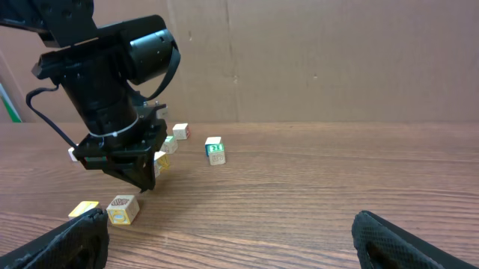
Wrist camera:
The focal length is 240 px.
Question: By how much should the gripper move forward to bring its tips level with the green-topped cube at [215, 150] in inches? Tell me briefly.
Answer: Looks like 13.5 in.

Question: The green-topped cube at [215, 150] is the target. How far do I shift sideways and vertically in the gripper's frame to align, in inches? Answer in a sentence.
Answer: You'd move 1.8 in to the left and 6.1 in down.

